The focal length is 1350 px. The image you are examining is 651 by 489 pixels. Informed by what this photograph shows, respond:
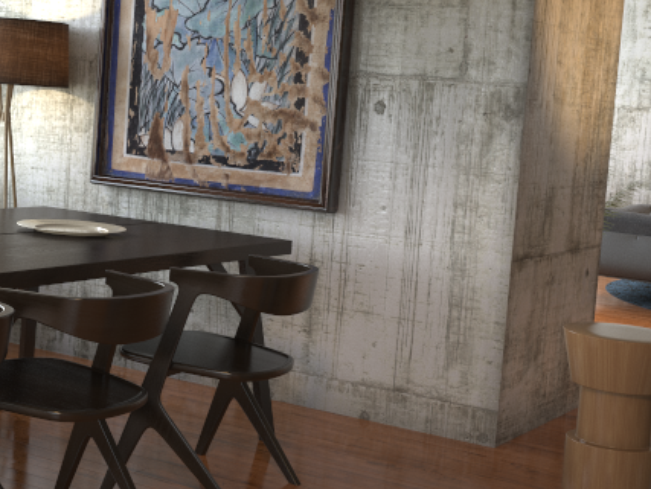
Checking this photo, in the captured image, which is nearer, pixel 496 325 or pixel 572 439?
pixel 572 439

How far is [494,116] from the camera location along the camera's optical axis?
23.0 ft

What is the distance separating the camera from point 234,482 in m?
6.03

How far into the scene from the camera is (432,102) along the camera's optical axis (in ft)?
23.5

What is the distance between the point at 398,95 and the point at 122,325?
9.85ft

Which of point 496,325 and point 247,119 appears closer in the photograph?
point 496,325

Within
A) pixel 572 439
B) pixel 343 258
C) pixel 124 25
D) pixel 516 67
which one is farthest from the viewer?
pixel 124 25

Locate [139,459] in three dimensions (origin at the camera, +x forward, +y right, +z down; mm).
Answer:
(6238, -859, 994)

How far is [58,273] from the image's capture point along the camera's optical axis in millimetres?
5170

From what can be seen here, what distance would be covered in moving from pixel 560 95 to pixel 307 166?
139 centimetres

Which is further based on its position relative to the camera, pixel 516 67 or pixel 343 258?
pixel 343 258

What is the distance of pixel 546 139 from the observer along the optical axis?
7.27 metres

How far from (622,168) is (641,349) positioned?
13.6 metres

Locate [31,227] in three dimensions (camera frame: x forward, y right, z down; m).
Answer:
(6.19, -1.37, -0.08)

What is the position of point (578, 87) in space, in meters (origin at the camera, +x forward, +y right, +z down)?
(7.63, 1.38, -0.87)

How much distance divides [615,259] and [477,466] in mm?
6664

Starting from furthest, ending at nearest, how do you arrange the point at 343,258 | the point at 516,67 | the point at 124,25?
the point at 124,25, the point at 343,258, the point at 516,67

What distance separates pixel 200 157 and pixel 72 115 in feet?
3.37

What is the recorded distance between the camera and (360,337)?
24.4ft

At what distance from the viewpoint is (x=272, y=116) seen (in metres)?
7.55

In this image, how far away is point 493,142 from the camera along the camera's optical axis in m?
7.02

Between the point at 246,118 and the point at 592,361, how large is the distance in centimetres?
327

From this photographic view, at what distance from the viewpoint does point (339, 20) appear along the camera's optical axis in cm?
725
